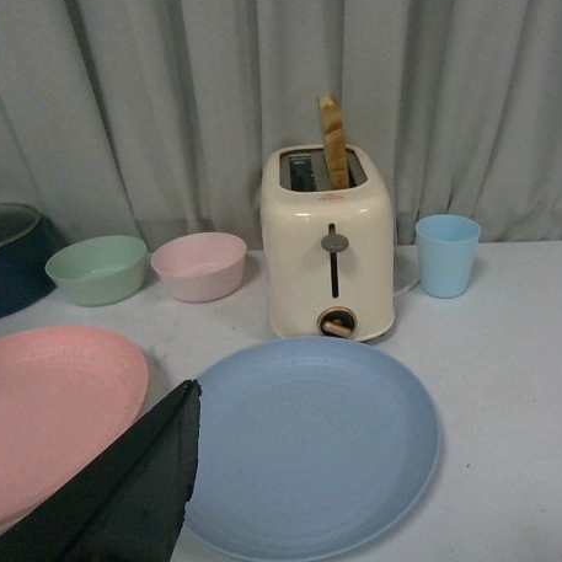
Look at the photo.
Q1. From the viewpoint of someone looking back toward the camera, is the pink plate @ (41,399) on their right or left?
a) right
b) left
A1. a)

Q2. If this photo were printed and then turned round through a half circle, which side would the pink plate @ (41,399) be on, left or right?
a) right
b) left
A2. a)

